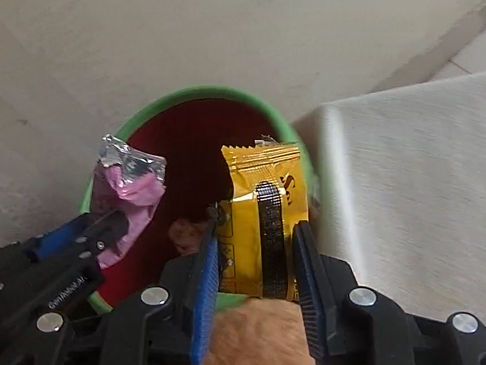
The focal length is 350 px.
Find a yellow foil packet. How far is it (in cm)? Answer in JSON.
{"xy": [262, 213], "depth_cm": 11.5}
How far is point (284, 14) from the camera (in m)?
0.522
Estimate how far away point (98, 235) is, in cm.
20.1
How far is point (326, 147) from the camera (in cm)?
28.2
